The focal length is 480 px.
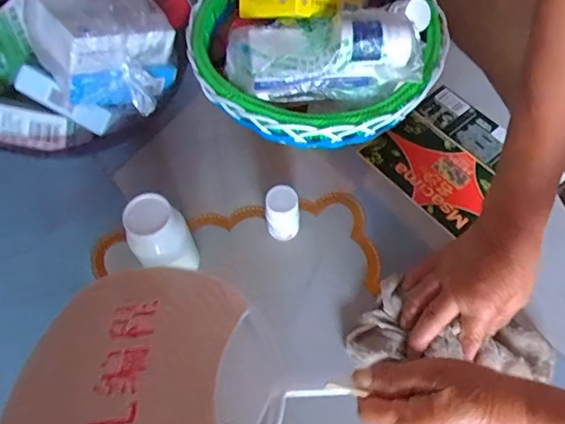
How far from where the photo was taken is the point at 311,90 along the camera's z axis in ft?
1.467

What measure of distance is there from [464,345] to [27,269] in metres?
0.518

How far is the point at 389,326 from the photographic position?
435 millimetres

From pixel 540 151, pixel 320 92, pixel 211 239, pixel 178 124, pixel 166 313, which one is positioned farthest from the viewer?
pixel 178 124

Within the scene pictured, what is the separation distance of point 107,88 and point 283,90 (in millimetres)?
163

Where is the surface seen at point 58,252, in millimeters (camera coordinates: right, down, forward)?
(-284, 52, 614)

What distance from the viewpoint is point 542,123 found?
1.119 feet

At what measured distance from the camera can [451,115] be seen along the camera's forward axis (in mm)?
561

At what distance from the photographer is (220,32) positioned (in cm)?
53.5

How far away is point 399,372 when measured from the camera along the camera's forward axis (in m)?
0.310

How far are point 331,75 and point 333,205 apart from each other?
141 mm

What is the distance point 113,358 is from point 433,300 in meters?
0.267

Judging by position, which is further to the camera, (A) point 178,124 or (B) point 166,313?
(A) point 178,124

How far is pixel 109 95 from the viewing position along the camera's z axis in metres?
0.458

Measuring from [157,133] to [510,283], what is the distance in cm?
40.2

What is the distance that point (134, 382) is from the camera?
1.146 feet

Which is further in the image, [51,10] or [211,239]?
[211,239]

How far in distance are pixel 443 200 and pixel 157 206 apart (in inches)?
11.57

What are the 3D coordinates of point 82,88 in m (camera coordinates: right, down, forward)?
(-0.181, -0.112, 0.435)

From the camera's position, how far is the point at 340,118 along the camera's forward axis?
1.436 feet

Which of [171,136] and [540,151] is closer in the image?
[540,151]

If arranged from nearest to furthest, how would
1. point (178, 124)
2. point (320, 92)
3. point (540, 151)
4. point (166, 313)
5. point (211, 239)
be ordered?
point (540, 151)
point (166, 313)
point (320, 92)
point (211, 239)
point (178, 124)

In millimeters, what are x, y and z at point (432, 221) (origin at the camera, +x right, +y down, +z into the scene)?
(153, 10, 493)
